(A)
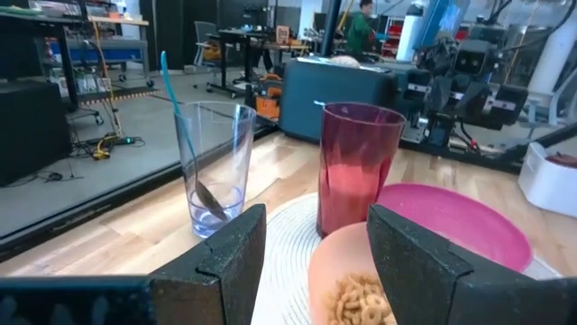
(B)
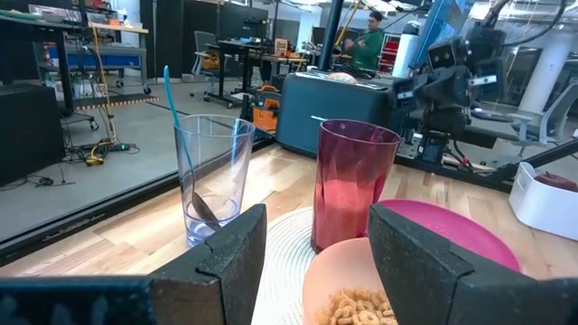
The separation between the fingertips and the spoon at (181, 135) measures twenty-two centimetres.
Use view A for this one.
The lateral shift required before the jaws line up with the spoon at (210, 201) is ten centimetres to the left.
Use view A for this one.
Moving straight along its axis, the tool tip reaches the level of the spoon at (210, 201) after nineteen centimetres.
